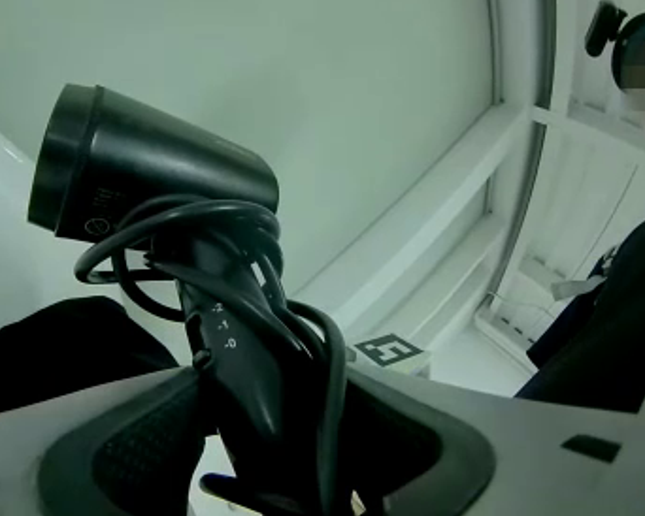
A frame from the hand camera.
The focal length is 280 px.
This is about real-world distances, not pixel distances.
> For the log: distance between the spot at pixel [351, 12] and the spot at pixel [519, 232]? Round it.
241 cm
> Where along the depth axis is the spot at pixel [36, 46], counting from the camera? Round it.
25 cm
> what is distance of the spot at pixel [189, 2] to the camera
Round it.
39 cm
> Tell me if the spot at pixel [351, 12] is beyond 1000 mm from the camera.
no
